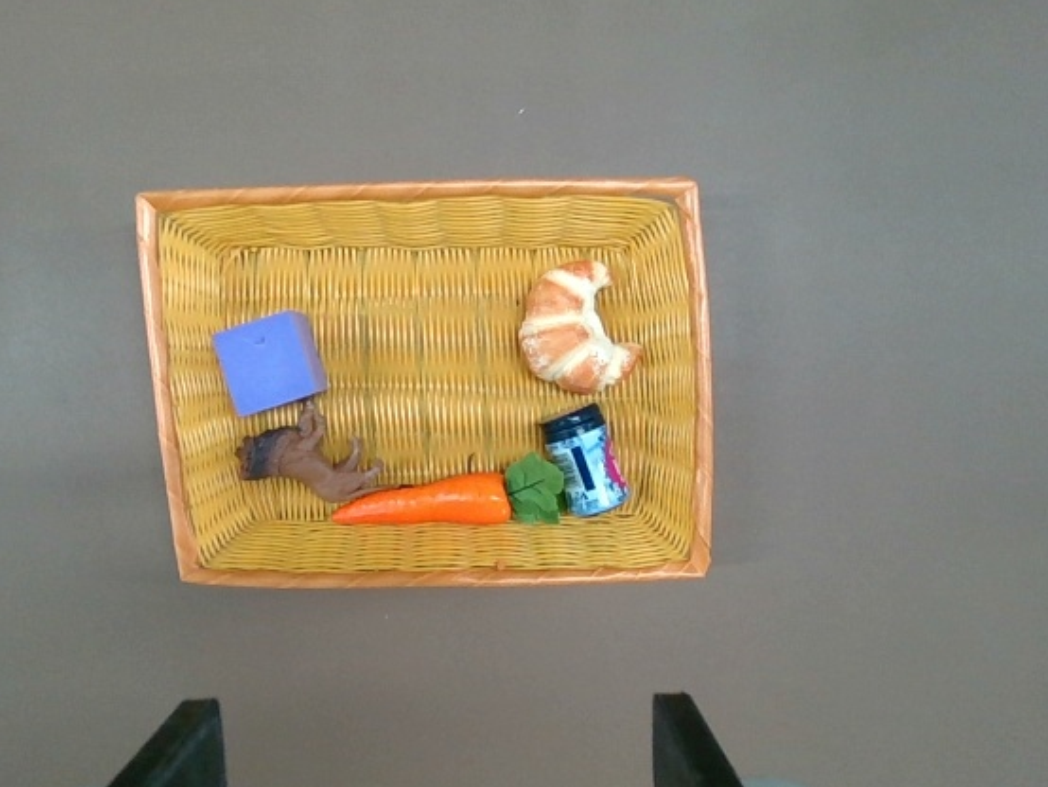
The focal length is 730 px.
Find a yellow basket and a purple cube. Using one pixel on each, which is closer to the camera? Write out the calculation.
Yellow basket: pixel (411, 277), depth ≈ 56.5 cm
Purple cube: pixel (271, 366), depth ≈ 51.3 cm
Depths: 51.3 < 56.5
Closer to the camera: purple cube
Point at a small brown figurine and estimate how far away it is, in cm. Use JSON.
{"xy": [284, 451], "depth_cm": 55.1}
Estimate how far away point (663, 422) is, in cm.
56.3
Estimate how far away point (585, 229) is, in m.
0.545
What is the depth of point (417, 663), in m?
0.601
